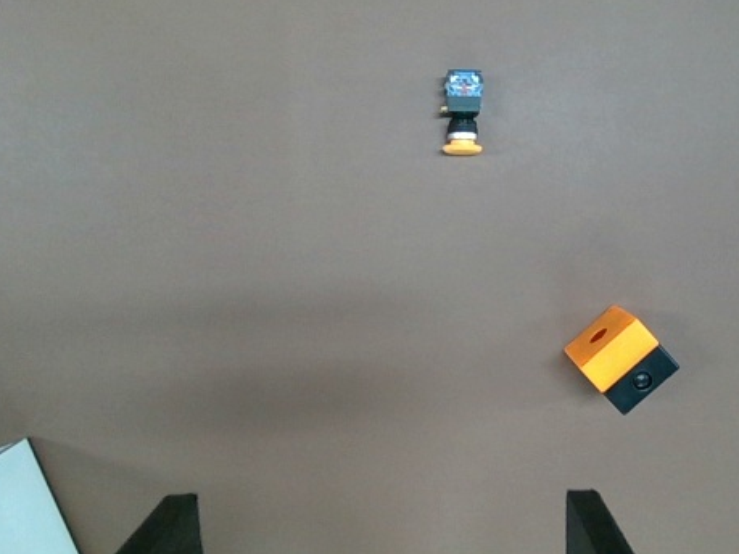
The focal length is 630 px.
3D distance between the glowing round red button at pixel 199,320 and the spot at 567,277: not in view
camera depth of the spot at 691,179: 60.4cm
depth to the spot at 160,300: 67.4cm
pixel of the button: 620,358
